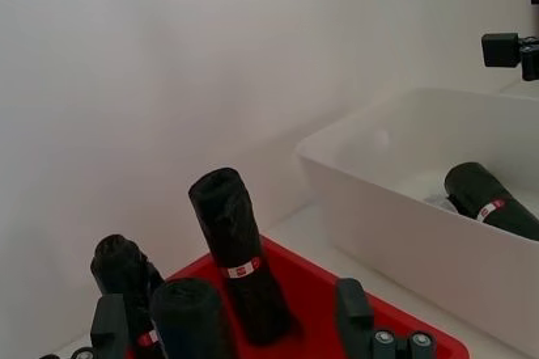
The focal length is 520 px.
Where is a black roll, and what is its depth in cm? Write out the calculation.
Position in the image: (190, 317)
Edge pixels: (167, 358), (233, 336)
Apparent span = √((233 - 167)² + (358 - 336)²) = 70 px
True span ≈ 3.9 cm
Depth = focal length × true span / apparent span = 520 × 3.9 / 70 = 29.0 cm
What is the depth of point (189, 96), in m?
0.56
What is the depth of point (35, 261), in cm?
50.9
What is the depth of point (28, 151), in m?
0.49
